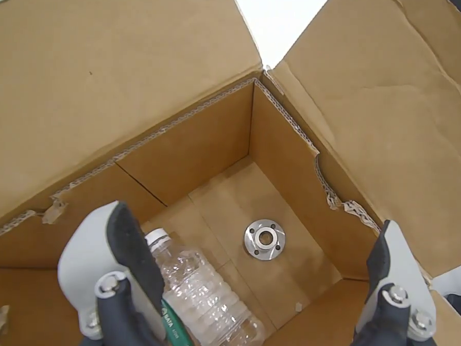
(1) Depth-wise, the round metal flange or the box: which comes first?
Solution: the box
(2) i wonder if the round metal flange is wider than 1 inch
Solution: yes
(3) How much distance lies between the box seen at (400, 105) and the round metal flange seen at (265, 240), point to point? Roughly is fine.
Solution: roughly 9 inches
